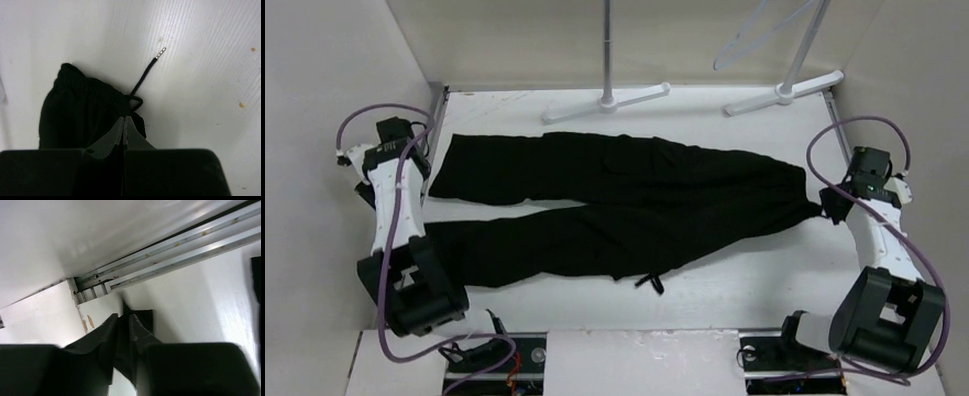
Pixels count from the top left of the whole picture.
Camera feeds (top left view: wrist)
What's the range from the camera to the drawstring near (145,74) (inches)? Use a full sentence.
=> The range from the camera to the drawstring near (145,74) is 9 inches.
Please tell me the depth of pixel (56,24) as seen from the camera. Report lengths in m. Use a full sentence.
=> Pixel (56,24) sits 0.27 meters from the camera.
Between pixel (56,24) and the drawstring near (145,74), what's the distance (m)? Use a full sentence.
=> A string stretched from pixel (56,24) to the drawstring near (145,74) would measure 0.18 meters.
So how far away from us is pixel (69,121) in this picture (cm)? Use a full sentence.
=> Pixel (69,121) lies at roughly 26 centimeters from the camera.
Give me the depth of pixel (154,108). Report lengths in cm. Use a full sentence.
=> From the viewpoint of this photo, pixel (154,108) is 24 centimeters away.
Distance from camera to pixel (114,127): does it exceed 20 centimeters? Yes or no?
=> no
